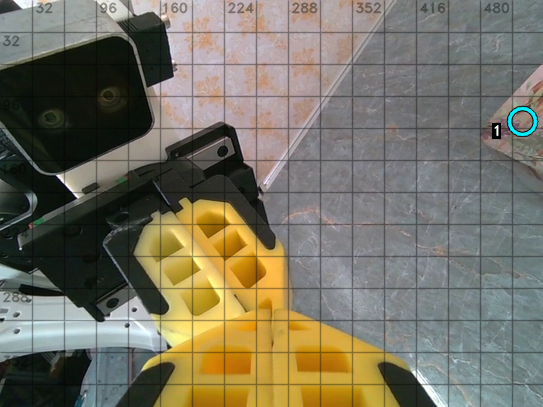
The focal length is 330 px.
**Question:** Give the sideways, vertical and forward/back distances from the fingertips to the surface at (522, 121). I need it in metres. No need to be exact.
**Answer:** right 0.17 metres, up 0.02 metres, forward 0.16 metres

